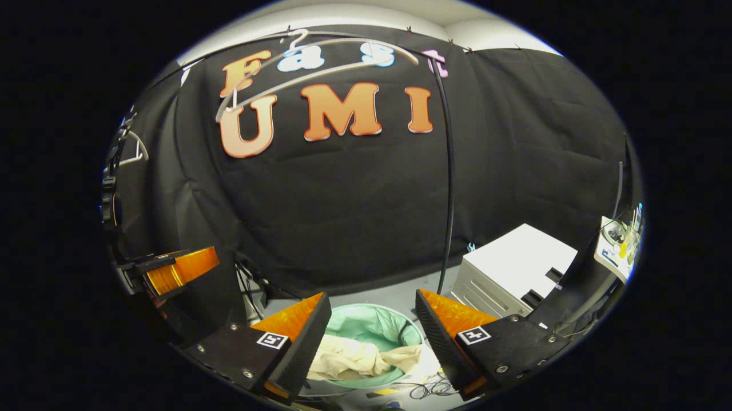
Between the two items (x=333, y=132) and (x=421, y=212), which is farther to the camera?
(x=421, y=212)

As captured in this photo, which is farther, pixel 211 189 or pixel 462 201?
pixel 462 201

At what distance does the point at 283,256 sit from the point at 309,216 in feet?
1.158

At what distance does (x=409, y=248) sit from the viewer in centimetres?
115.2

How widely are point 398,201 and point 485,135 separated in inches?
35.49

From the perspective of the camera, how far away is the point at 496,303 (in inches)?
17.37

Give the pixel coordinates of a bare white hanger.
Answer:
(310,75)

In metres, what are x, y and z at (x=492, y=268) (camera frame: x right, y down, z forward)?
(0.444, 0.238, 0.510)

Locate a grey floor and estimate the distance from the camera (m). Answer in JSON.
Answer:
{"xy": [394, 297], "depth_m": 1.153}

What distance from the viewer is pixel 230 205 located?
793 millimetres

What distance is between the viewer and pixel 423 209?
1056 mm

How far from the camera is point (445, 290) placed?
3.546ft

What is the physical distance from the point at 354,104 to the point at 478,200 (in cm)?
111.1

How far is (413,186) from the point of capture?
98.7 cm

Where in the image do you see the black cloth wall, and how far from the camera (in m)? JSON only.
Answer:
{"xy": [355, 194], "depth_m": 0.930}

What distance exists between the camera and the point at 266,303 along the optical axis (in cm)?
107.6

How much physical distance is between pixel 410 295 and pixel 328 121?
132.4 cm

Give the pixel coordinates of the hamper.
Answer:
(371, 322)

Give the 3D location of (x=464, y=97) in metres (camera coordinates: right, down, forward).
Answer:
(0.672, -0.886, 0.908)

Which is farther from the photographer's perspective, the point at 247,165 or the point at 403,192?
the point at 403,192

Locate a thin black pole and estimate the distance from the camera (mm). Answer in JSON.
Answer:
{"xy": [450, 172], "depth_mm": 589}

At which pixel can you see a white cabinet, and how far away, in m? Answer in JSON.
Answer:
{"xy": [514, 268], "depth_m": 0.467}

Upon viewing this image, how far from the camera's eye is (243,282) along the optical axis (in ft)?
2.873
